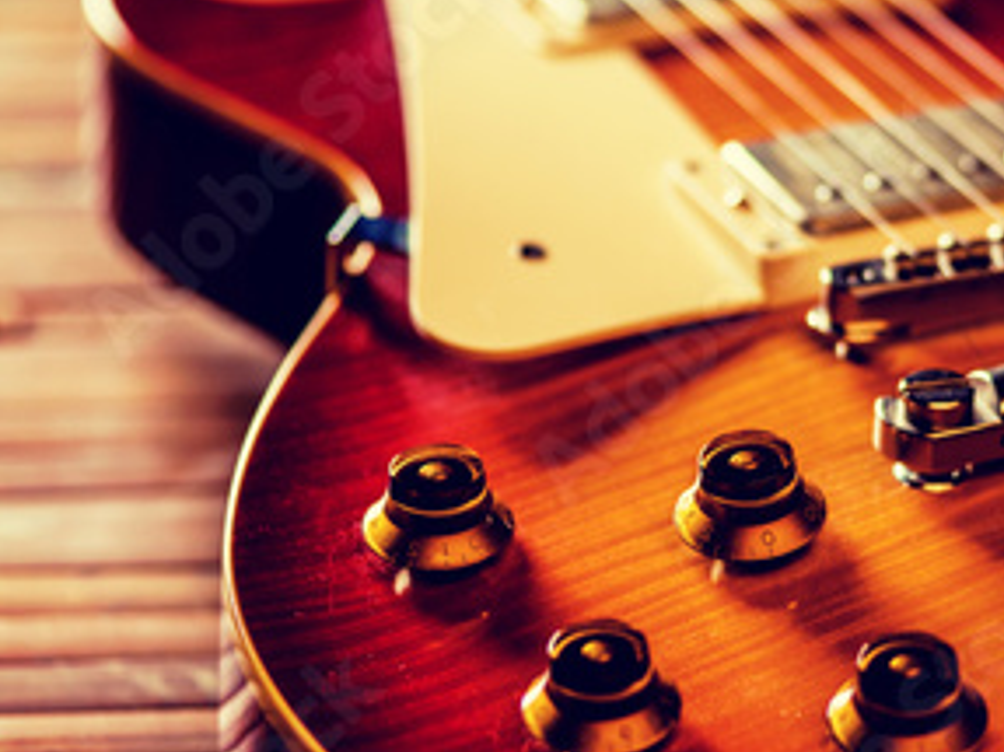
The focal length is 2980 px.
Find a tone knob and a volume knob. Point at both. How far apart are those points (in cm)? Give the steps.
Tone knob: at (599, 694), depth ≈ 49.1 cm
Volume knob: at (907, 711), depth ≈ 48.8 cm
Difference in the image plane ≈ 5.1 cm
Depth difference = 49.1 - 48.8 = 0.3 cm
Distance = √(difference in the image plane² + depth difference²) = √(5.1² + 0.3²) = 5.1 cm
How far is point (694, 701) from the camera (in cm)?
50.5
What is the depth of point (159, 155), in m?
0.70
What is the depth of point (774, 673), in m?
0.51
